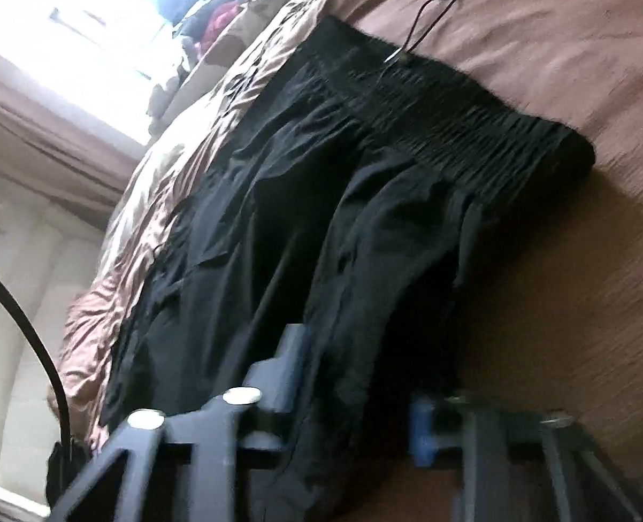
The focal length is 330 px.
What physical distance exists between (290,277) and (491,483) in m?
0.128

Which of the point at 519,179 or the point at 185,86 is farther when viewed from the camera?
the point at 185,86

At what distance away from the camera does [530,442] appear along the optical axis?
57 mm

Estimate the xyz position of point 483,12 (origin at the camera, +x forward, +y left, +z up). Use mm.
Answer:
(162, -100, 161)

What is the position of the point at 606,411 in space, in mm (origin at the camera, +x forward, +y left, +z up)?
(59, -71, -39)

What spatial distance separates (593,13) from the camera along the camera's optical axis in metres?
0.096

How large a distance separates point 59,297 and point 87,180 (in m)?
0.633

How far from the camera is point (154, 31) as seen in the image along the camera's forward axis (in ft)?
5.225

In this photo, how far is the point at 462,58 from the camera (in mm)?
159

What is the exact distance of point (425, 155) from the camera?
0.126 metres

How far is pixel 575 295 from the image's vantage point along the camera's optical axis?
79 millimetres

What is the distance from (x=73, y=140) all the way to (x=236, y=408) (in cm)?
193.1

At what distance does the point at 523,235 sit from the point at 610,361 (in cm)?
5.1

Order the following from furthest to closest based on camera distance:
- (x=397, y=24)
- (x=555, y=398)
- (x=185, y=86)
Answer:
(x=185, y=86), (x=397, y=24), (x=555, y=398)

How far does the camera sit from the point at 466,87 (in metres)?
0.133

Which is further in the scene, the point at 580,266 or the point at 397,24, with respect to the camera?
the point at 397,24

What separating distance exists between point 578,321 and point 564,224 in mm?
32

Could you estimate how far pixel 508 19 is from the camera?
0.468ft

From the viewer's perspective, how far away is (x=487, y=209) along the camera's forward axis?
0.310 feet

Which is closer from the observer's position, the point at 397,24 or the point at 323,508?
the point at 323,508

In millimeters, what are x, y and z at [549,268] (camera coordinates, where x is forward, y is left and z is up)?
(89, -69, -2)

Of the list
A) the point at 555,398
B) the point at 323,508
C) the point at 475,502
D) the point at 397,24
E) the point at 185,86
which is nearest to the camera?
the point at 475,502

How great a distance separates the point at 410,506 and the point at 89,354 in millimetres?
1083
